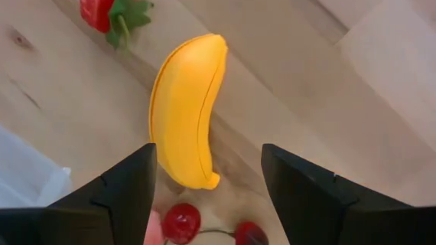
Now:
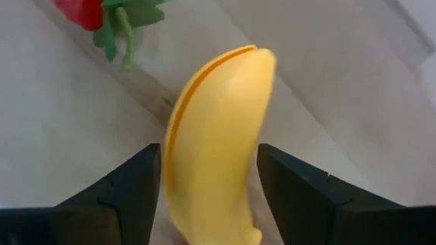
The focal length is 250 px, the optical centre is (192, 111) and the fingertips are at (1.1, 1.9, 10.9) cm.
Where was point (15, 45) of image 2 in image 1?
[59, 48]
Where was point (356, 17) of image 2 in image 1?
[287, 12]
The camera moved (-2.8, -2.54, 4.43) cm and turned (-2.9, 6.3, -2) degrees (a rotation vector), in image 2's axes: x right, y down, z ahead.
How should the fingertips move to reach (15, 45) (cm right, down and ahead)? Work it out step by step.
Match in image 1: (59, 48)
Lens distortion: small
With the camera's turn undone = (59, 48) rotated by (2.9, -6.3, 2) degrees = (22, 24)
Disparity in y = 24 − 45 = -21 px
Pixels from centre = 24 − 111 = -87 px
Depth = (focal length × move down − pixels from centre × move ahead) ÷ disparity = (250 × (-2.54) − (-87) × 4.43) ÷ (-21) = (-635 − (-385.41)) ÷ (-21) = -249.59 ÷ (-21) = 11.9 cm
Right of the camera = (x − centre x) × depth ÷ focal length = (15 − 192) × 11.9 ÷ 250 = -8.4 cm
Down from the camera = (y − centre y) × depth ÷ focal length = (45 − 111) × 11.9 ÷ 250 = -3.1 cm
From the fingertips = (right, down, depth) − fingertips = (-8.4, -3.1, 11.9) − (1.1, 1.9, 10.9) = (-9.5, -5.0, 1.0) cm
Would closing now pinch that exact spot? no
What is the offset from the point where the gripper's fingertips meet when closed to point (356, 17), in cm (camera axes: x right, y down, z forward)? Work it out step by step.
Match in image 1: (287, 12)
Lens distortion: small
With the camera's turn undone = (287, 12) rotated by (2.9, -6.3, 2) degrees = (262, 4)
Disparity in x = 262 − 356 = -94 px
Pixels from centre = 262 − 192 = 70 px
Depth = (focal length × move right − pixels from centre × move ahead) ÷ disparity = (250 × (-2.8) − 70 × 4.43) ÷ (-94) = (-700 − 310.1) ÷ (-94) = -1010.1 ÷ (-94) = 10.7 cm
Right of the camera = (x − centre x) × depth ÷ focal length = (356 − 192) × 10.7 ÷ 250 = 7.0 cm
Down from the camera = (y − centre y) × depth ÷ focal length = (17 − 111) × 10.7 ÷ 250 = -4.0 cm
From the fingertips = (right, down, depth) − fingertips = (7.0, -4.0, 10.7) − (1.1, 1.9, 10.9) = (5.9, -5.9, -0.2) cm
Would closing now pinch that exact spot? no
